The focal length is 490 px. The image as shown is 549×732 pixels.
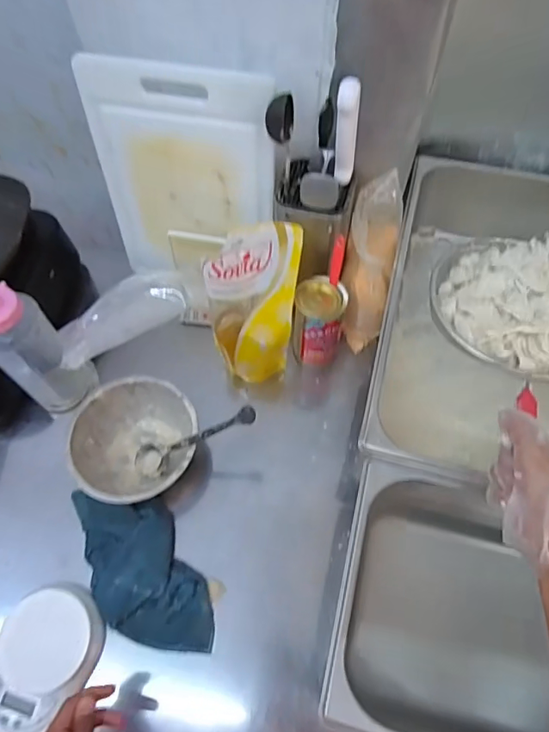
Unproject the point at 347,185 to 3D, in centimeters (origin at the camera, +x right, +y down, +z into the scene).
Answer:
(9.3, -23.0, 62.4)

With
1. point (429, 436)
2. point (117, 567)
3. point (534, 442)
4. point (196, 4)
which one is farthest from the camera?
point (429, 436)

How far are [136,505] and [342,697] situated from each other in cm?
34.0

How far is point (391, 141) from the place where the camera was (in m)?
0.64

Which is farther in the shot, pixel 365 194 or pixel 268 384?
pixel 268 384

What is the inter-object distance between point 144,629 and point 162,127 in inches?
24.70

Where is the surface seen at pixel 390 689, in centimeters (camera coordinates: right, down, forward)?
(13.4, 37.5, 56.8)

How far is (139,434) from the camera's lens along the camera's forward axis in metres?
0.73

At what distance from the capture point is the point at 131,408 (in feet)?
2.36

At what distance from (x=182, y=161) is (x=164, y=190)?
0.05 meters

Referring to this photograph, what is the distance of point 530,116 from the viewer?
0.77 meters

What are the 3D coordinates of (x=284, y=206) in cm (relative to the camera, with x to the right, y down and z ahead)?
(1.3, -21.2, 64.9)

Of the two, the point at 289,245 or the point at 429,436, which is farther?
the point at 429,436

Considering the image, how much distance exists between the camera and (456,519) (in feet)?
2.08

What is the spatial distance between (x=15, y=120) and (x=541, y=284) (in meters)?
0.98

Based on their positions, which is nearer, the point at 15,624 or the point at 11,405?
the point at 15,624

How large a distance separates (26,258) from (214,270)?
316 mm

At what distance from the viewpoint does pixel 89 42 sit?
0.60 metres

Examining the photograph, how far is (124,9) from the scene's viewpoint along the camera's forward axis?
566mm

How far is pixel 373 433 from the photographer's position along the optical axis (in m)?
0.57

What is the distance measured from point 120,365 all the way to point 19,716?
0.46 m

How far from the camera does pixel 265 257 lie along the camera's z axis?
2.098ft

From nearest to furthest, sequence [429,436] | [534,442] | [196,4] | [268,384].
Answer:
[534,442]
[196,4]
[429,436]
[268,384]
